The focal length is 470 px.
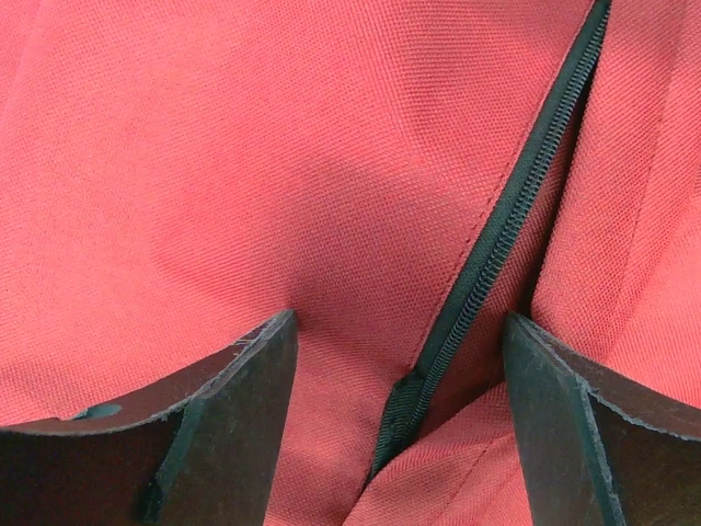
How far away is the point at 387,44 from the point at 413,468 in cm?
12.2

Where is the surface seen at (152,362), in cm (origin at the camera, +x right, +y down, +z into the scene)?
(-6.3, 3.2, 15.8)

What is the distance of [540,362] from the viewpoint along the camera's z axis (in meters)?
0.10

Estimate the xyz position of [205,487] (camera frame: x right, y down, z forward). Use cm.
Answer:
(-2.4, 3.8, 8.2)

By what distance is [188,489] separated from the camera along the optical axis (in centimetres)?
7.6

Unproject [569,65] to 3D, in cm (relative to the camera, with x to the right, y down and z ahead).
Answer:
(6.1, -5.6, 12.7)

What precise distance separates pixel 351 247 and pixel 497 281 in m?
0.04

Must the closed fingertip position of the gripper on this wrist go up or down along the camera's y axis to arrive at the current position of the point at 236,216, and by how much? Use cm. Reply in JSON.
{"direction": "up", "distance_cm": 3.3}

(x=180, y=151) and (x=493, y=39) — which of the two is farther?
(x=180, y=151)

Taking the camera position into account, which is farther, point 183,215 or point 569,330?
point 183,215

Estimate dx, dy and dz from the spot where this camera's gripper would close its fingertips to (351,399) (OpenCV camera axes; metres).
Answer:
(-0.015, 0.024, 0.000)

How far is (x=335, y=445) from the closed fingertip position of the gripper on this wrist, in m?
0.04

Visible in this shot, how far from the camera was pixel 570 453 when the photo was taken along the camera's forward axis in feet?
0.28

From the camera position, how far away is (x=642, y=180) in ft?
0.42

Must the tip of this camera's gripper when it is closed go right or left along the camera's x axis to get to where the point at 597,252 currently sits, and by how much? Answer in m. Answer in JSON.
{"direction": "right", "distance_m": 0.055}

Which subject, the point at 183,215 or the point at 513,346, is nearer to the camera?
the point at 513,346

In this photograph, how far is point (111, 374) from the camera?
161 mm

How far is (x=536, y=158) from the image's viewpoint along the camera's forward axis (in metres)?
0.13

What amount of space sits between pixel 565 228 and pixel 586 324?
0.094 feet

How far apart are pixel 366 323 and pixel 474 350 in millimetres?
34

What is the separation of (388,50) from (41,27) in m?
0.11

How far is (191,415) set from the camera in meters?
0.08

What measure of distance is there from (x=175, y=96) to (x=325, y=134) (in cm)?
4.9

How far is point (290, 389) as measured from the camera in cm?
14.0

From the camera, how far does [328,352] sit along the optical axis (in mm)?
149
